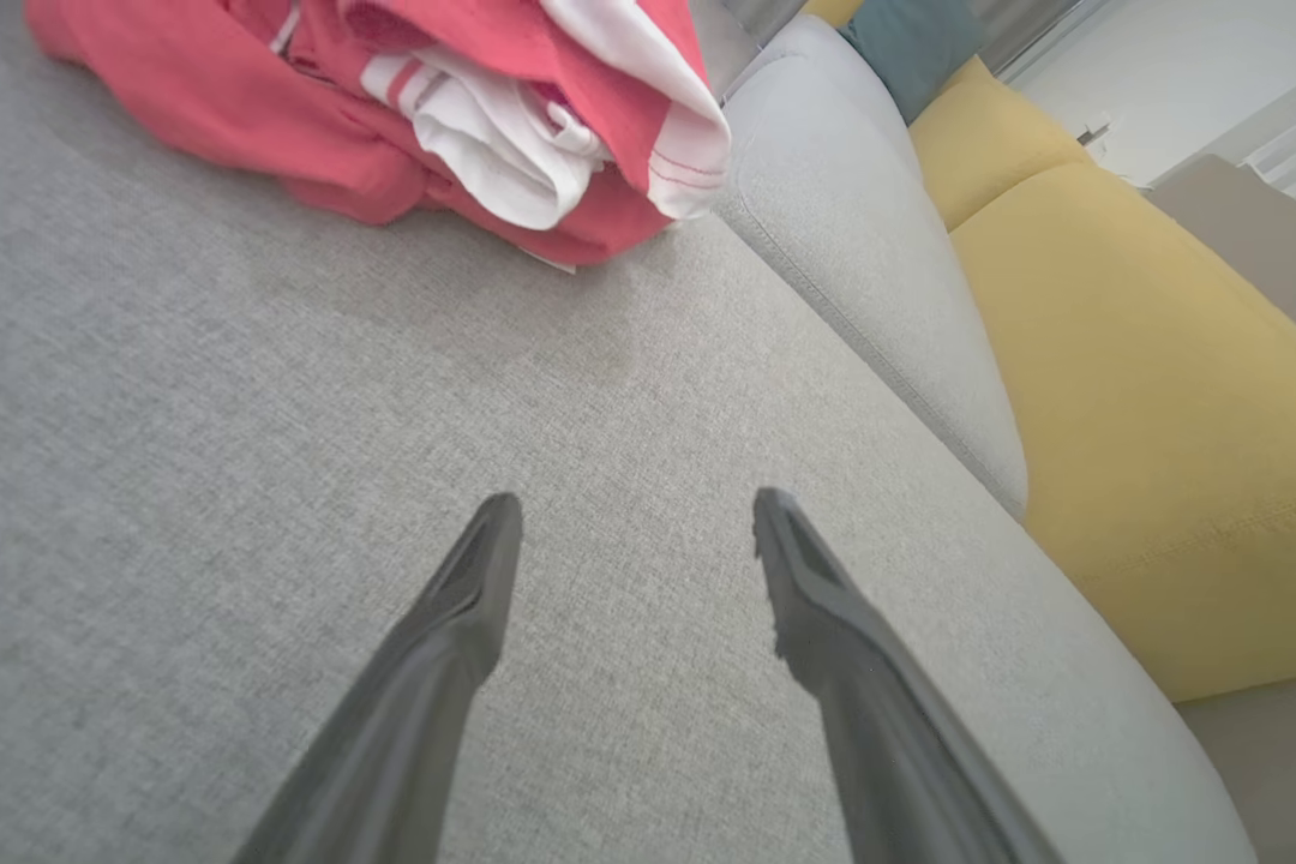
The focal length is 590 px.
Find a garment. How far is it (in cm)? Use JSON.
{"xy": [275, 112], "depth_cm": 14.8}
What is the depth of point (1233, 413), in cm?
62.9
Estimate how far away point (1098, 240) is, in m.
1.004
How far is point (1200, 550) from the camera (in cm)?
59.6
